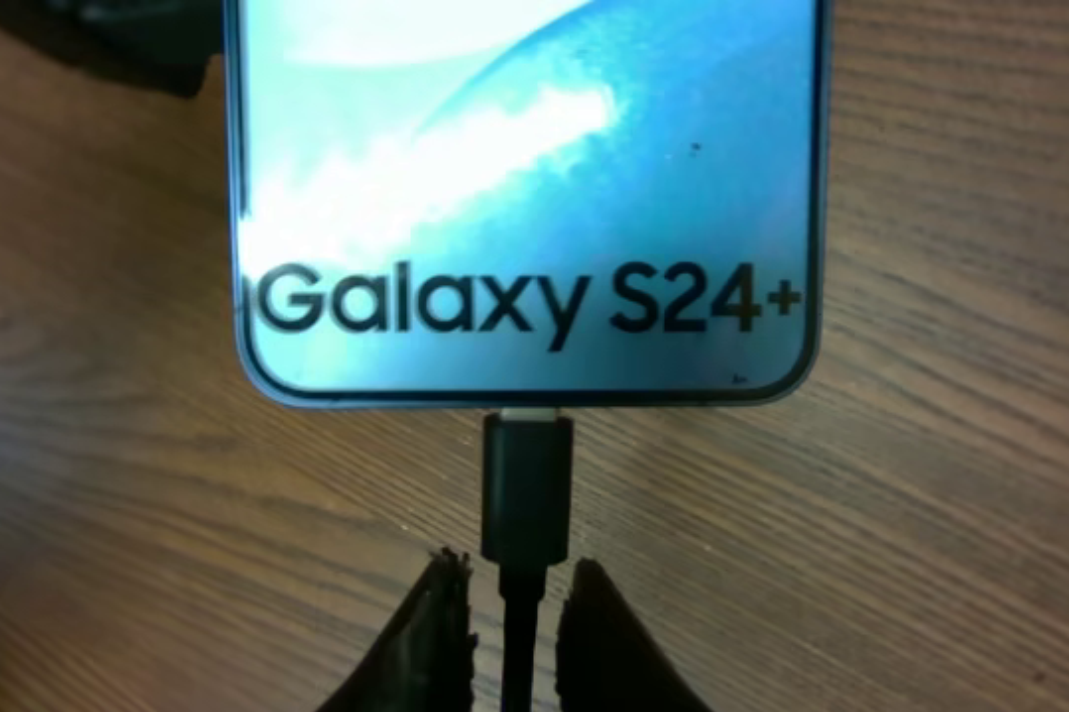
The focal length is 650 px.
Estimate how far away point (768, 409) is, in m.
0.216
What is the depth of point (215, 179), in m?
0.279
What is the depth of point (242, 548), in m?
0.264
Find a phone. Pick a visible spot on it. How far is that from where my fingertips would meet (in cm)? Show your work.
Where the fingertips would meet: at (530, 590), depth ≈ 9.5 cm
Phone: at (526, 167), depth ≈ 7.8 cm
Forward = object depth - fingertip depth = 7.8 - 9.5 = -1.7 cm
Right of the fingertips ≈ 0.0 cm
Down from the fingertips ≈ -5.7 cm
Distance = sqrt(forward^2 + right^2 + down^2) = sqrt((-1.7)^2 + 0.0^2 + (-5.7)^2) = 5.9 cm
